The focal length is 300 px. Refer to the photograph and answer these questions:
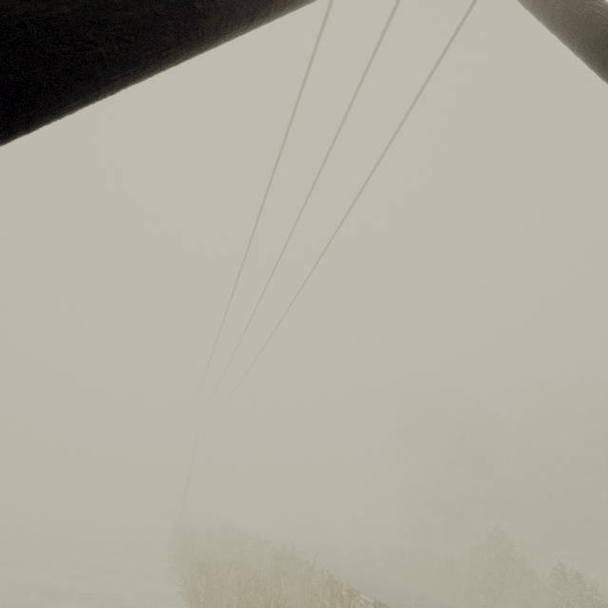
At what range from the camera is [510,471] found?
31656mm

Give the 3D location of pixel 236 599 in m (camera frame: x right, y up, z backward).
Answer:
(-2.22, -9.68, -9.95)

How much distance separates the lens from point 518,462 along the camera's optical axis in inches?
1267

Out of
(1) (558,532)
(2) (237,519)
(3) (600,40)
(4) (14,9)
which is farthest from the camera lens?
(2) (237,519)

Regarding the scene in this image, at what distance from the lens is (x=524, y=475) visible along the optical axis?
3123 cm

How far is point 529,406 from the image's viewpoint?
33.9 m

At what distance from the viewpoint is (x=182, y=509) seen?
103ft

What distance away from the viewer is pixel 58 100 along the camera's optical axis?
0.55 meters

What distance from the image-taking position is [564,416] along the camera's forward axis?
1307 inches

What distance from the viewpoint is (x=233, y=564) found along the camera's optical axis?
45.9 feet

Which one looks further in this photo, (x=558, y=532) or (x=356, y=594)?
(x=558, y=532)

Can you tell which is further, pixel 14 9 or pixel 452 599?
pixel 452 599

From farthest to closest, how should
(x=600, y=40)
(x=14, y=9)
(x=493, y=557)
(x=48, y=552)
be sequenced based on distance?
(x=48, y=552)
(x=493, y=557)
(x=600, y=40)
(x=14, y=9)

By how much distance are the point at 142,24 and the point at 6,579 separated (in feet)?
78.6

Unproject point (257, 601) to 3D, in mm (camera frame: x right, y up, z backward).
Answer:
(-1626, -10509, -10727)

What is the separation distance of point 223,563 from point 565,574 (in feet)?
50.6

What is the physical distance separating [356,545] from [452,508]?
16140 millimetres

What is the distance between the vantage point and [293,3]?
1.14 meters

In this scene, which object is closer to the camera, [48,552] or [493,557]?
[493,557]
